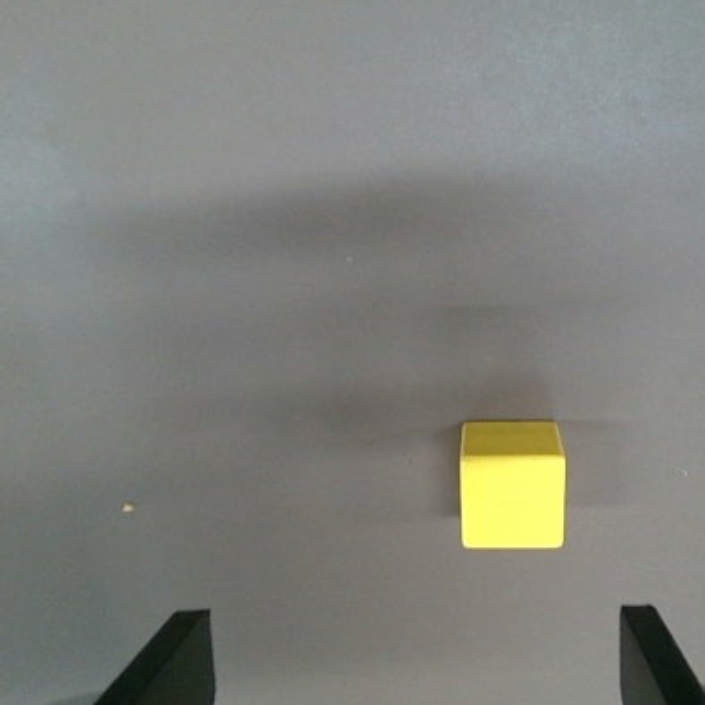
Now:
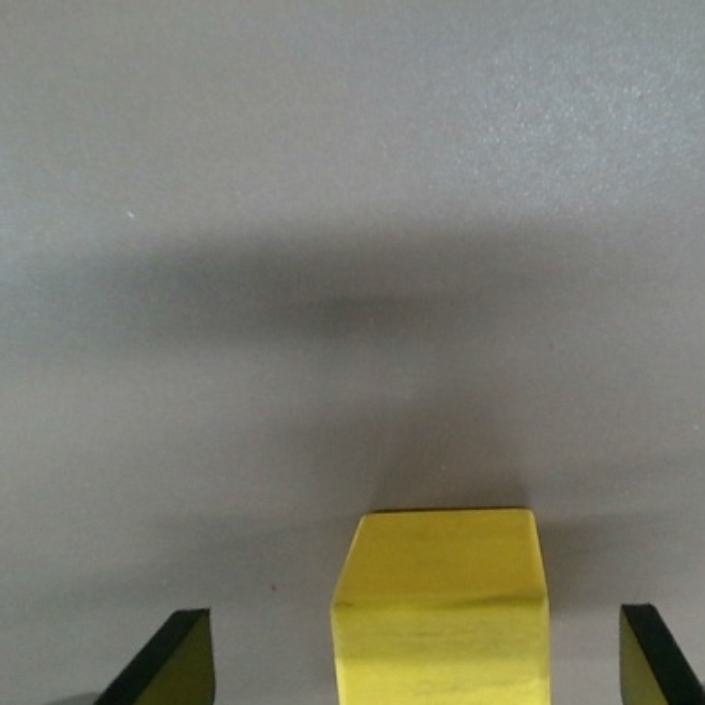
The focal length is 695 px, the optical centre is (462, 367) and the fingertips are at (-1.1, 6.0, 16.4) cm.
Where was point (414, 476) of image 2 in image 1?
[491, 400]
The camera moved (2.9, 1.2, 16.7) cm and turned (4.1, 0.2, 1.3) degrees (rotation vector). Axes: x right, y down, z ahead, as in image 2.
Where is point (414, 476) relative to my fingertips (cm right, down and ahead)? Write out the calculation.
Match in image 1: (491, 400)
Lens distortion: small
Corrected for the turn = (491, 400) rotated by (-4.1, -0.2, -1.3) degrees = (490, 449)
Shift in x = 490 - 414 = 76 px
Pixels from centre = 490 - 462 = 28 px
Depth = (focal length * move right - pixels from centre * move ahead) / shift = (695 * 2.9 - 28 * 16.7) / 76 = (2015.5 - 467.6) / 76 = 1547.9 / 76 = 20.4 cm
Right of the camera = (x - centre x) * depth / focal length = (414 - 462) * 20.4 / 695 = -1.4 cm
Down from the camera = (y - centre y) * depth / focal length = (476 - 367) * 20.4 / 695 = 3.2 cm
Offset = (right, down, depth) - fingertips = (-1.4, 3.2, 20.4) - (-1.1, 6.0, 16.4) = (-0.3, -2.8, 4.0) cm
Is that point where the fingertips would close? no
